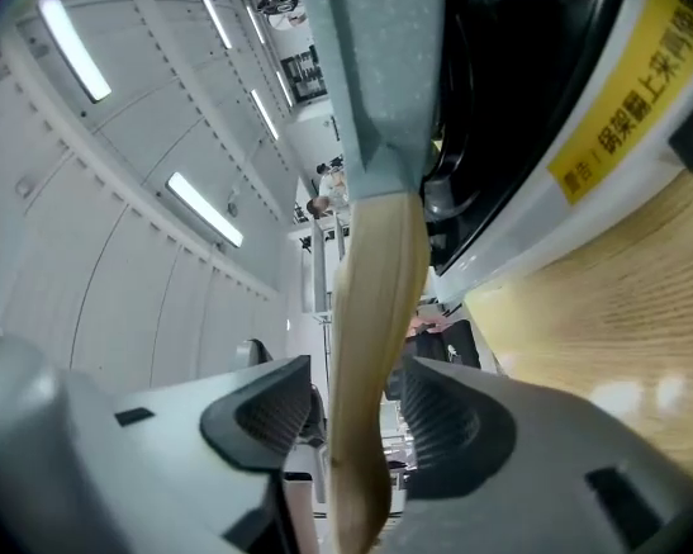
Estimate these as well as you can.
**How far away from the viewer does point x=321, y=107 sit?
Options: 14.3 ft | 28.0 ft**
14.3 ft

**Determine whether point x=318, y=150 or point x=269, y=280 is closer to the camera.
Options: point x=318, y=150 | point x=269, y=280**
point x=269, y=280

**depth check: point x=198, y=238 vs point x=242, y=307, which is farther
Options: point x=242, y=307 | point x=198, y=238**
point x=242, y=307

